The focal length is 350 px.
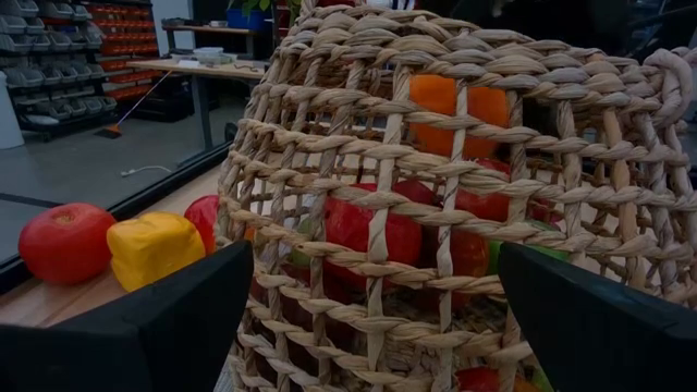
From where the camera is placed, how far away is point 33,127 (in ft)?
11.201

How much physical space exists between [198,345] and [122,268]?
29.8 centimetres

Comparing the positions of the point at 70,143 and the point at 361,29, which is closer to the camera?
the point at 361,29

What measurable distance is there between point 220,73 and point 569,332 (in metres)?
2.794

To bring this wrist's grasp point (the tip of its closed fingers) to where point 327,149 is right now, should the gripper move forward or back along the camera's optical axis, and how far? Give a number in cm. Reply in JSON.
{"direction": "forward", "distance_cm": 3.3}

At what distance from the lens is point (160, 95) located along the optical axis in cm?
410.5

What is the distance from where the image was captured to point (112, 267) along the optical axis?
1.065 ft

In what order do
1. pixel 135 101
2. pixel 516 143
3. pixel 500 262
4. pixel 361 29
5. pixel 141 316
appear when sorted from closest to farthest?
pixel 141 316 → pixel 500 262 → pixel 516 143 → pixel 361 29 → pixel 135 101

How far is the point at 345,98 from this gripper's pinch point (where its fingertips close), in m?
0.071

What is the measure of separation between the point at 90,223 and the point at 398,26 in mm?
334

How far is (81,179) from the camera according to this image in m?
2.682

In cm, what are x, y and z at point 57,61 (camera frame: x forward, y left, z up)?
(353.5, 298.2, 139.2)

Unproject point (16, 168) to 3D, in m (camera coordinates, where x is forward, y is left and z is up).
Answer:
(2.813, 2.697, 0.246)

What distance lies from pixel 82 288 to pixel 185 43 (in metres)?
5.302

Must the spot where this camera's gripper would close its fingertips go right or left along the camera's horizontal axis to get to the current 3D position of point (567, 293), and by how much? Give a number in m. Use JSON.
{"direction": "right", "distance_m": 0.039}

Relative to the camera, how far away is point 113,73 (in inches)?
156.40

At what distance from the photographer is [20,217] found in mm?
2167

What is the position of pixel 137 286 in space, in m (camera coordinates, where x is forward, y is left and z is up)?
(0.311, 0.190, -0.078)

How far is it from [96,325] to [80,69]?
15.826 ft

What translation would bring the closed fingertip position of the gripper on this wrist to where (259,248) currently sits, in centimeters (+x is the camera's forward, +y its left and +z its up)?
(5.3, 5.2, -0.4)

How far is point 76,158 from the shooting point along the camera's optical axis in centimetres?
305.7

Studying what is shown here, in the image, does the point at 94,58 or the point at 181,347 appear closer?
the point at 181,347

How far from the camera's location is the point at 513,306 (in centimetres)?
10.0

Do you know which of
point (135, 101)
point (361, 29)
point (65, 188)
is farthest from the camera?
point (135, 101)

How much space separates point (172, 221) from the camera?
1.058ft

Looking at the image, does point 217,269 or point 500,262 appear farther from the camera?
point 500,262

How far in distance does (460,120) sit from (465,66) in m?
0.023
